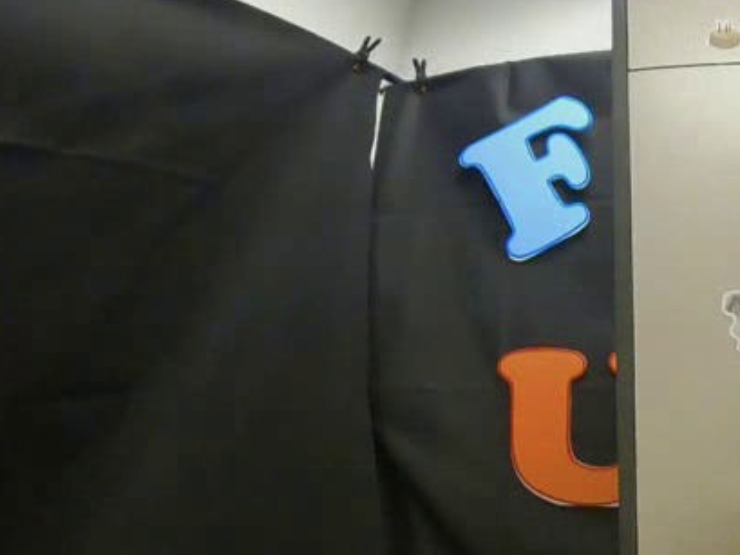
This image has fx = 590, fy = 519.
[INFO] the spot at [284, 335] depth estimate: 0.91 m
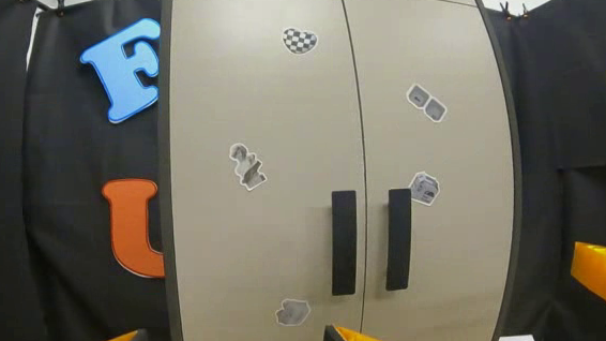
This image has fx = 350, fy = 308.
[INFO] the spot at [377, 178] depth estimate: 0.43 m
